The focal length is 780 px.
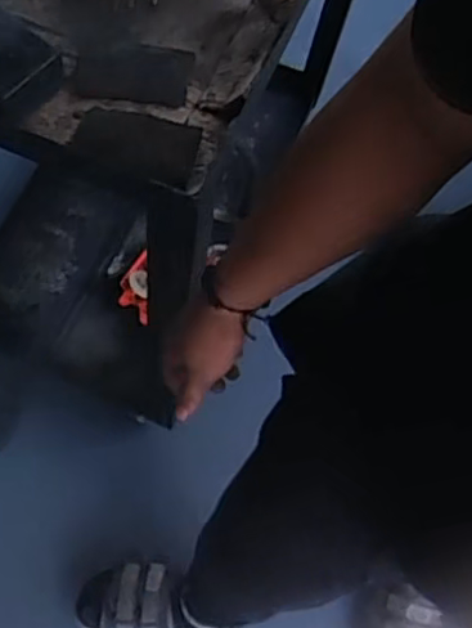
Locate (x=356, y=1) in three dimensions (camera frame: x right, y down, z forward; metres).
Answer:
(0.245, -0.636, 1.579)

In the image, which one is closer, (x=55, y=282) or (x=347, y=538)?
(x=347, y=538)

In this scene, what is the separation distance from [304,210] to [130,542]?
91.4 cm

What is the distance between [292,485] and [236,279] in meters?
0.263

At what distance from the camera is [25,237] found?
1.462 meters

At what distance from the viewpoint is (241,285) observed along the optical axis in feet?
2.098

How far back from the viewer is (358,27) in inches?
64.29

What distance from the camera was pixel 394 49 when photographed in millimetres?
500

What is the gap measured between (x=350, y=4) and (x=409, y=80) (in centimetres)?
115.5

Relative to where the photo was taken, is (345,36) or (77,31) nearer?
(77,31)

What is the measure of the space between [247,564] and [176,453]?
1.480ft

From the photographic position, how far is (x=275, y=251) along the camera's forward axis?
2.031 ft

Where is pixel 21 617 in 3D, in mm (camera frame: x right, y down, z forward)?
(-370, 516, 1360)

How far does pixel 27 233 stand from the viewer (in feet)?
4.803

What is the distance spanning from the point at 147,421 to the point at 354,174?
0.880m

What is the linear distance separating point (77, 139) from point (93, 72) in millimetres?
84

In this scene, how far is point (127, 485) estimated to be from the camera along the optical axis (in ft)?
4.458

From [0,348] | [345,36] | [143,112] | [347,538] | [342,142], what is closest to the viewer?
[342,142]

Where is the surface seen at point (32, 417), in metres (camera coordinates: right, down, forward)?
(-0.344, 0.174, 1.316)

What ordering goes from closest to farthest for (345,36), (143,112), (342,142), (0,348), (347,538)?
1. (342,142)
2. (143,112)
3. (347,538)
4. (0,348)
5. (345,36)

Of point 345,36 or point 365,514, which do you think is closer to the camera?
point 365,514

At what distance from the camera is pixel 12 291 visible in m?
1.414

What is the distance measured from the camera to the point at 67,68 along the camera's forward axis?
2.383 feet
